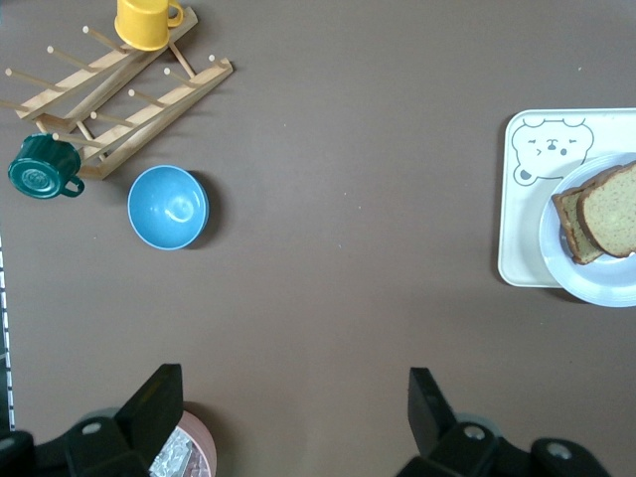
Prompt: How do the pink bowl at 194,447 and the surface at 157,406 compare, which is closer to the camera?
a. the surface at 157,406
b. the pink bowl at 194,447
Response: a. the surface at 157,406

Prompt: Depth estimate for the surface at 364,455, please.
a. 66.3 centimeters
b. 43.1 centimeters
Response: a. 66.3 centimeters

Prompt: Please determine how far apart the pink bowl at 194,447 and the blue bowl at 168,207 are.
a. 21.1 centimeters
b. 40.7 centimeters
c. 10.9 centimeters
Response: b. 40.7 centimeters

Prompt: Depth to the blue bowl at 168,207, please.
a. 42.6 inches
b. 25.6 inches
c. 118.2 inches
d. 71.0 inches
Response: b. 25.6 inches

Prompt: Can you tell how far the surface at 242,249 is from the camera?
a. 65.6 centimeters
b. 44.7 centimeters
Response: a. 65.6 centimeters

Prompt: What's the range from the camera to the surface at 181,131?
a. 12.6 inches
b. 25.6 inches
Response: b. 25.6 inches

